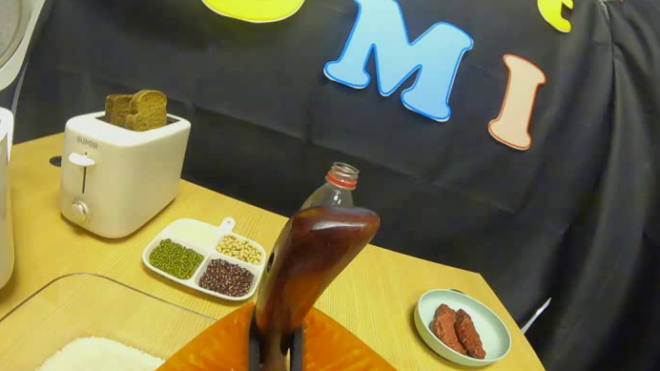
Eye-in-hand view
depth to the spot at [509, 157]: 771 mm
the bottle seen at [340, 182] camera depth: 309 mm
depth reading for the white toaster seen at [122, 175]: 308 mm
